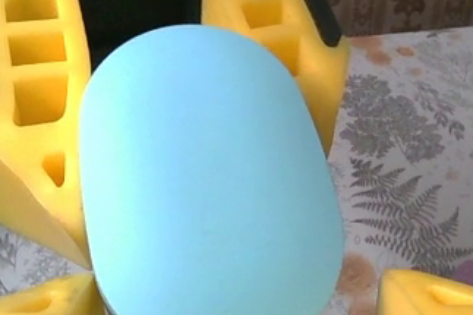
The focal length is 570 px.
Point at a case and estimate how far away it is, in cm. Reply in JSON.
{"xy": [210, 199], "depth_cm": 8.6}
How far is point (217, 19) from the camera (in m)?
0.131
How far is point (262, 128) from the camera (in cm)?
9.5
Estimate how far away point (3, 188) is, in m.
0.105
